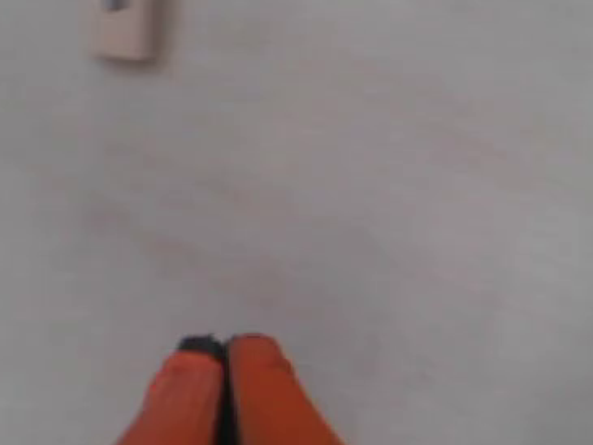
The point at column 450, row 311 lies at roughly 23.6 cm from the camera.
The image puts the point at column 423, row 213 at a depth of 23.6 cm.
From the lens, the point at column 143, row 64 is about 23.8 cm away.
distance from the point at column 450, row 311 to the point at column 423, row 213 is roughly 2.9 cm
